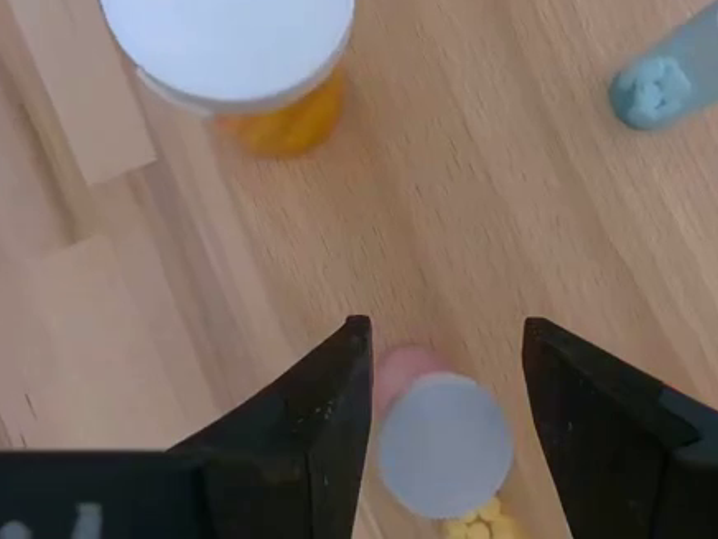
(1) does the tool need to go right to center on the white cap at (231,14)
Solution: No.
